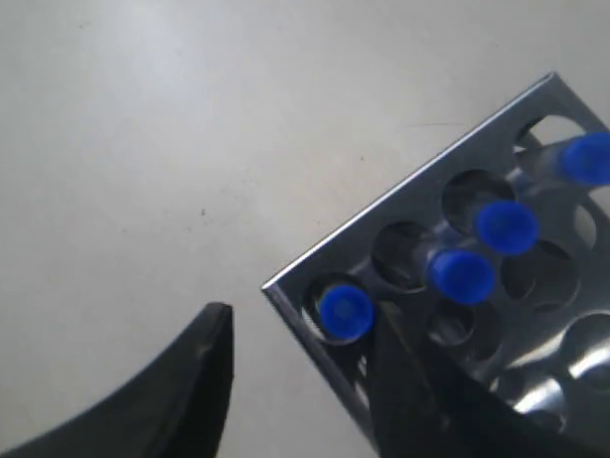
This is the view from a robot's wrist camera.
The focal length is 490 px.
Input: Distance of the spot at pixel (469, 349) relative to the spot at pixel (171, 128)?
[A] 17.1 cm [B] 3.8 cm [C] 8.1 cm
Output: A
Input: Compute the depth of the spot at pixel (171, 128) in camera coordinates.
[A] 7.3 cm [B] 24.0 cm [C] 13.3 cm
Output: B
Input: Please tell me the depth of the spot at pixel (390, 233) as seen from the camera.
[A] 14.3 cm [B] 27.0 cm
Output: A
